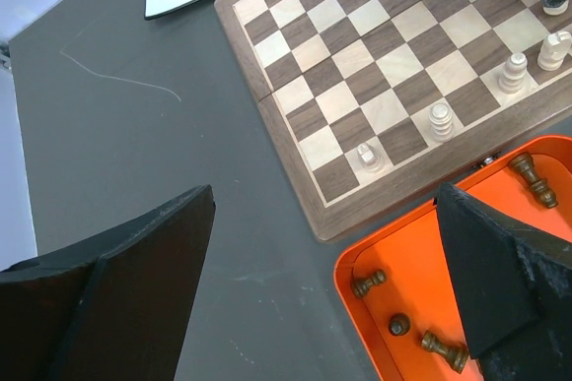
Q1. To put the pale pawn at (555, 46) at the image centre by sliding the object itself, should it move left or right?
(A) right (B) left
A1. B

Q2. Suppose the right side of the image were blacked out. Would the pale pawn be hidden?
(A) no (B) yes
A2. B

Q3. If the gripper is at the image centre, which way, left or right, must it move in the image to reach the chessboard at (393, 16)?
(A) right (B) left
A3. A

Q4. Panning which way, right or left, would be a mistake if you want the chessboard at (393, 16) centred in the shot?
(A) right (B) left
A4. B

